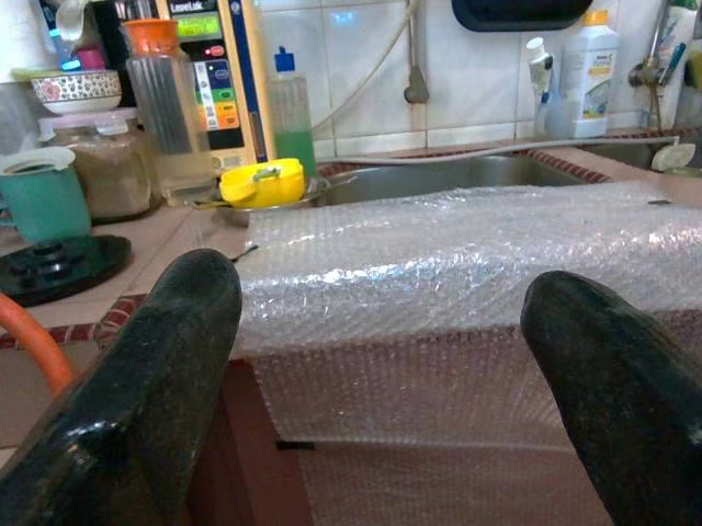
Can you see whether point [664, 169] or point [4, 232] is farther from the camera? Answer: Point [664, 169]
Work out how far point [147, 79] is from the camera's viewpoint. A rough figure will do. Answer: 60 cm
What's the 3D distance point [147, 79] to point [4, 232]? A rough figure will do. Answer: 29 cm
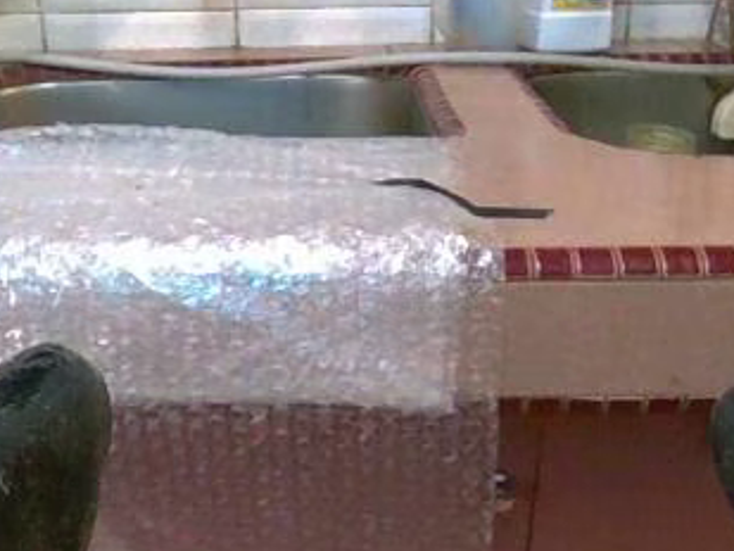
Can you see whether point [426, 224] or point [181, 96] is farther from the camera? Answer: Point [181, 96]
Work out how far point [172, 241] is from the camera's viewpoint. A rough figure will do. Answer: 43 cm
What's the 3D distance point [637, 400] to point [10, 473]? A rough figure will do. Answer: 44 cm
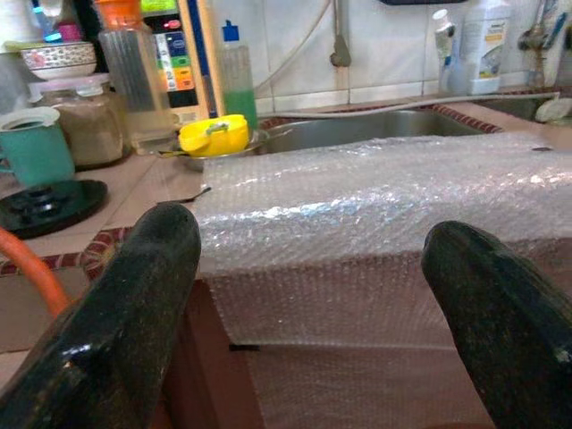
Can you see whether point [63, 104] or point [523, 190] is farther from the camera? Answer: Point [63, 104]
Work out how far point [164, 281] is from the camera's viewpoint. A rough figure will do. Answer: 7 cm
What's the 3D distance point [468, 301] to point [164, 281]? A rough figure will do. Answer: 7 cm
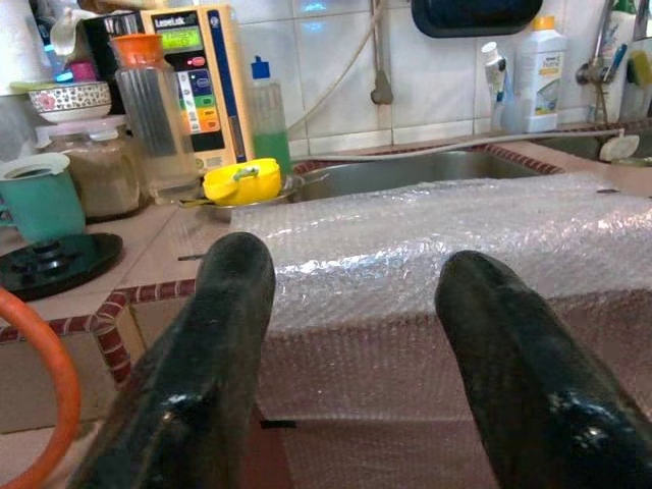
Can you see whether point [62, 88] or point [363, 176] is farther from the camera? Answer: Point [363, 176]
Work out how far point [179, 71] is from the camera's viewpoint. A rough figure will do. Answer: 68 cm
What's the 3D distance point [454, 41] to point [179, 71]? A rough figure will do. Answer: 58 cm
